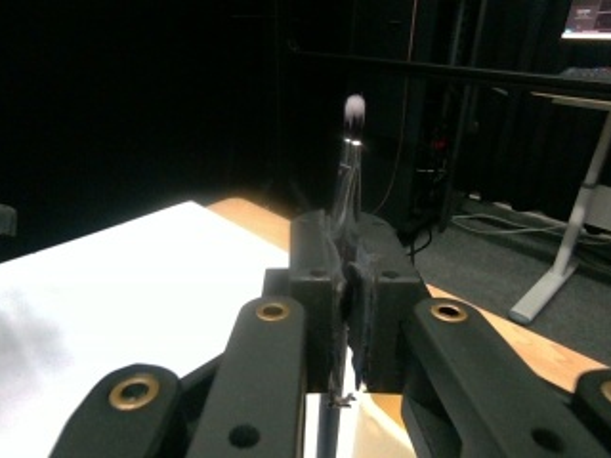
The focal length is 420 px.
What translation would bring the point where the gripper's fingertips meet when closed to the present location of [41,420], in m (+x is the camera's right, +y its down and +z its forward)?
(-0.221, 0.150, 0.217)

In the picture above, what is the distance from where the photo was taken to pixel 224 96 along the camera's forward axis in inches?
58.19

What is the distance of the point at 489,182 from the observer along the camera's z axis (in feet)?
7.096

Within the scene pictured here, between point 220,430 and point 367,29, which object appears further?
point 367,29

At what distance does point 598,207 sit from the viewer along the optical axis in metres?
1.449

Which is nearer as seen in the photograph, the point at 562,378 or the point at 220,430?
the point at 220,430

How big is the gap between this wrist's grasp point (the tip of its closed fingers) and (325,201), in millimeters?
1651

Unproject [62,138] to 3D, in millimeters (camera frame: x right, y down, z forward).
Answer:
(-642, -239, 1072)

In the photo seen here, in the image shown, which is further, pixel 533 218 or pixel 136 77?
pixel 533 218

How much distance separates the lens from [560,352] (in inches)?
17.31

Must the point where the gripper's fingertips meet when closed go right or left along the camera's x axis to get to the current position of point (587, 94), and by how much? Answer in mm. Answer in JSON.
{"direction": "right", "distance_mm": 587}

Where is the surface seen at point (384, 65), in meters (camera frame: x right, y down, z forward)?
(0.227, -0.469, 1.194)

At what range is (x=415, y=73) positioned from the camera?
3.719 ft

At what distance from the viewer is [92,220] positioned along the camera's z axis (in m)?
1.217

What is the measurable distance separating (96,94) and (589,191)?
157.8cm

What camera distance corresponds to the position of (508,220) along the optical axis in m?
2.033

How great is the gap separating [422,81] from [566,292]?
0.931m

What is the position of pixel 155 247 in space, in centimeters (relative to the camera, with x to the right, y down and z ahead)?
(-20.9, 2.5, 57.4)

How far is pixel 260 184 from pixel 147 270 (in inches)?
49.45

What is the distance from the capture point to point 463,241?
185.1cm

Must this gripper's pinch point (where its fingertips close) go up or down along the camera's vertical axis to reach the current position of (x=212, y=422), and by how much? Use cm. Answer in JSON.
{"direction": "down", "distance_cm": 1.7}

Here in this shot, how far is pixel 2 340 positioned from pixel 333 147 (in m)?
1.357

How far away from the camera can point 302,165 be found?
1.750 metres

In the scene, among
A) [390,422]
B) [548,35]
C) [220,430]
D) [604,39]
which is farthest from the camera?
[548,35]

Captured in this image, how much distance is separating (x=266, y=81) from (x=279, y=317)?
1.612 meters

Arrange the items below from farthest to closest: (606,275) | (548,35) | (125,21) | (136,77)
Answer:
(548,35)
(606,275)
(136,77)
(125,21)

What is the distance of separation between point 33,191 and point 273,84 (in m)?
0.889
